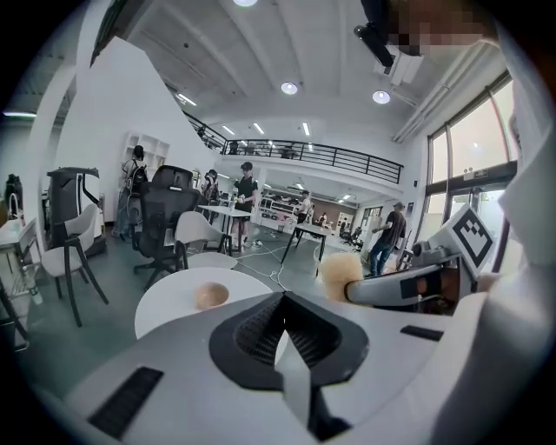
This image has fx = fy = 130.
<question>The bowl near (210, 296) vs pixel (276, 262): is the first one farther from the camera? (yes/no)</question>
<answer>No</answer>
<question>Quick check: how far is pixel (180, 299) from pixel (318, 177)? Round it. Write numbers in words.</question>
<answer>Sixteen feet</answer>
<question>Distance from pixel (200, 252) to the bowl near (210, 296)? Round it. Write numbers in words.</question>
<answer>Six feet</answer>
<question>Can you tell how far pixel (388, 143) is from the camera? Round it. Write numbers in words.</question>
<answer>Eleven feet</answer>
